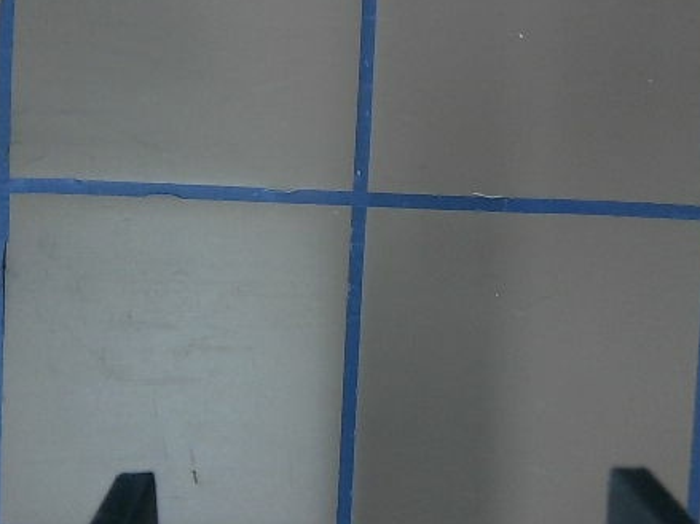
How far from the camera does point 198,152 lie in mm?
490

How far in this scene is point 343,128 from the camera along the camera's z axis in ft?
1.617

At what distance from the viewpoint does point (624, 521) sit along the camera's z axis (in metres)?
0.142

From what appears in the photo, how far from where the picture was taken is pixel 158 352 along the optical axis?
0.502m

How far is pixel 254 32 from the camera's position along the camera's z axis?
19.05 inches

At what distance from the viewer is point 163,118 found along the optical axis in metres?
0.487

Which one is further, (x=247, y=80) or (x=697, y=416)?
(x=697, y=416)

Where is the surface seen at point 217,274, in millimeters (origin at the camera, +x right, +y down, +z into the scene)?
(-90, 9, 499)

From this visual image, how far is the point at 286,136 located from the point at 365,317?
135 millimetres

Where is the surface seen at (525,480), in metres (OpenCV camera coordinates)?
(0.120, 0.150, 0.521)

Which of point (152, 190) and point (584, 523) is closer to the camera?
point (152, 190)

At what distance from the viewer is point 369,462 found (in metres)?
0.515

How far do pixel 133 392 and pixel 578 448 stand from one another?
1.007 feet

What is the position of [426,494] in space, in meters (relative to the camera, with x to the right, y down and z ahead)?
(0.052, 0.159, 0.519)

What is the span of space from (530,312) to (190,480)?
259mm

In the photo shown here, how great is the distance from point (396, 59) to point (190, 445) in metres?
0.297

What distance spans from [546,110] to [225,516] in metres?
0.353

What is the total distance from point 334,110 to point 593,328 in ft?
0.759

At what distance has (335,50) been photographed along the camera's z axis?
48.7cm

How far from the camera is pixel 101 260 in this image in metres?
0.494
